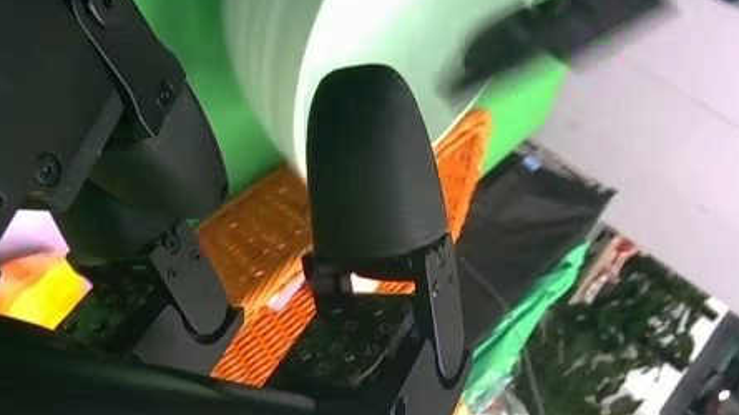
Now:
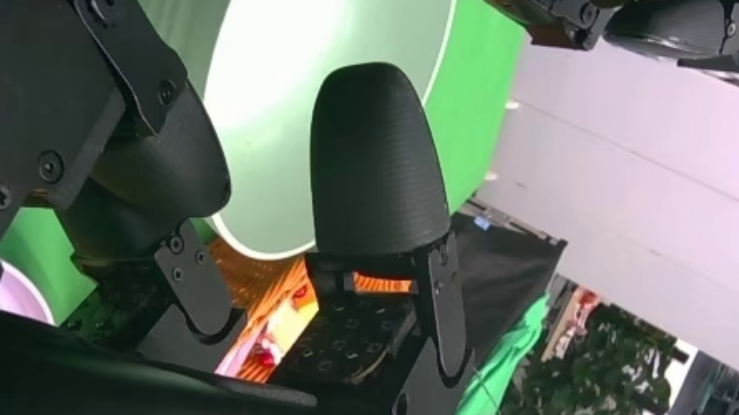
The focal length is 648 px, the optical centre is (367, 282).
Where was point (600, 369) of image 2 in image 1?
[626, 318]
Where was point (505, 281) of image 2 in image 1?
[547, 225]
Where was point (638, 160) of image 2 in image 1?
[700, 110]
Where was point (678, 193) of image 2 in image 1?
[736, 149]
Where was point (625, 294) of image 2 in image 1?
[664, 249]
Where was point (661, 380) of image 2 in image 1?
[687, 336]
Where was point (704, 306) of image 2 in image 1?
out of view
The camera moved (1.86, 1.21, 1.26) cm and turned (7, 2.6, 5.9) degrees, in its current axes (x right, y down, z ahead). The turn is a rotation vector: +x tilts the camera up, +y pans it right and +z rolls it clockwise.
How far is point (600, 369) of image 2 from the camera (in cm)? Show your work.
Match in image 1: (626, 318)
Lens distortion: small
Corrected for the turn = (626, 318) rotated by (-7, -2.6, -5.9) degrees = (602, 372)
Parallax in y = 372 - 369 = 3 px, too small to triangulate
Depth: about 402.8 cm
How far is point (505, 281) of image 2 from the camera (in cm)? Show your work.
Match in image 1: (547, 225)
Lens distortion: small
Corrected for the turn = (547, 225) rotated by (-7, -2.6, -5.9) degrees = (512, 288)
Parallax in x = 512 - 505 = 7 px, too small to triangulate
Depth: about 124.7 cm
